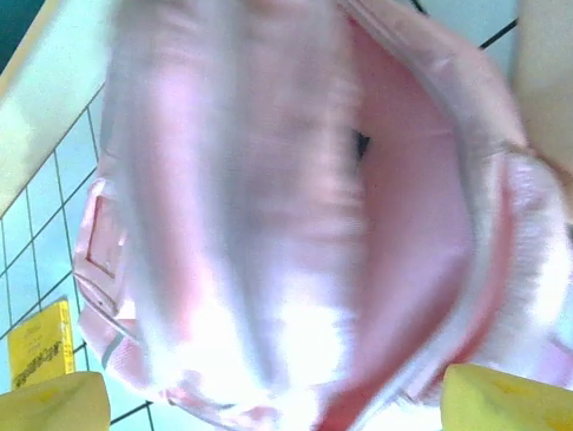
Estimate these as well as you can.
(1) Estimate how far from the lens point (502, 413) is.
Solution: approx. 72 mm
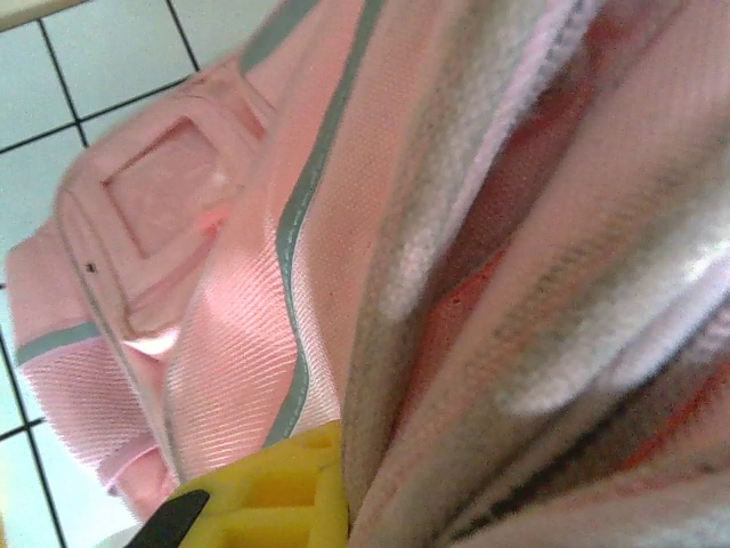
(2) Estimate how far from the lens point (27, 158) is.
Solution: approx. 339 mm
